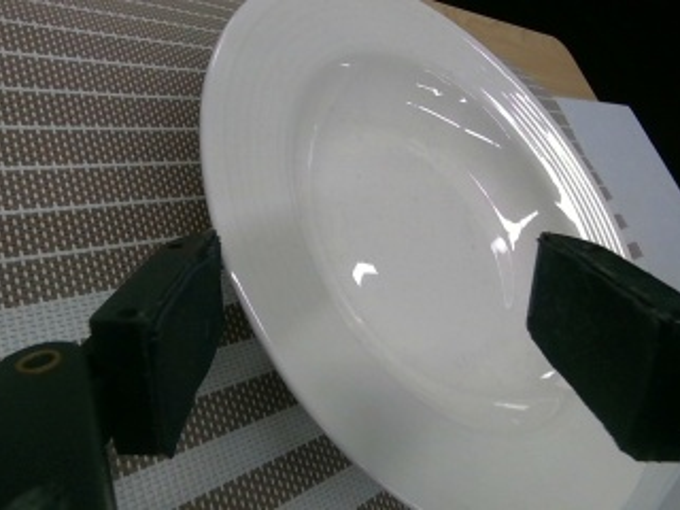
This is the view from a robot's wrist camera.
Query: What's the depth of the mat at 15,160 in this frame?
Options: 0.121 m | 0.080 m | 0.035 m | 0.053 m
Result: 0.121 m
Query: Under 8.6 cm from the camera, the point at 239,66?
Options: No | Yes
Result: No
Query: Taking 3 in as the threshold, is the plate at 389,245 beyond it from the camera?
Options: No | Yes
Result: Yes
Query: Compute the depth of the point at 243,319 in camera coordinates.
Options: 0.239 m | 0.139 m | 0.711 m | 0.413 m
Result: 0.139 m
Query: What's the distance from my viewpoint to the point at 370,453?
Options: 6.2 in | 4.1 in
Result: 4.1 in
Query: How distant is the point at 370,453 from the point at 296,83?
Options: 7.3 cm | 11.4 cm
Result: 11.4 cm
